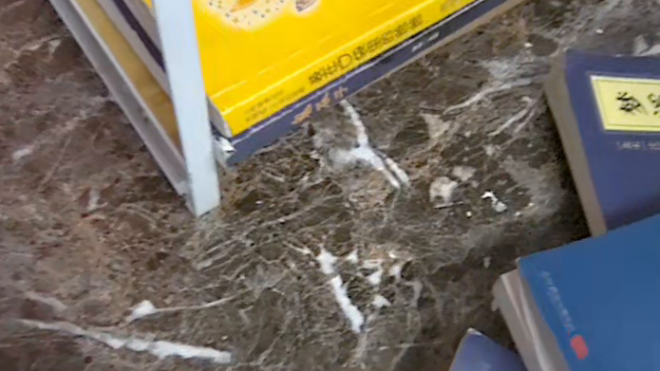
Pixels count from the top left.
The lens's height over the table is 25.7 cm.
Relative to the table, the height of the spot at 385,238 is 0.0 cm.
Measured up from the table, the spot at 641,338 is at 5.1 cm.
